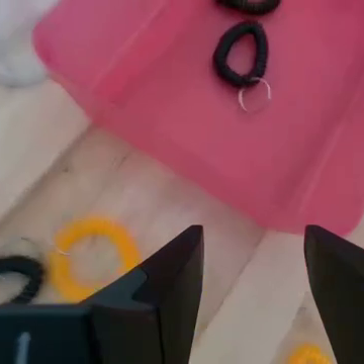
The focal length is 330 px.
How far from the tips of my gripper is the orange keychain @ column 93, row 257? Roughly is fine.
130 mm in a straight line.
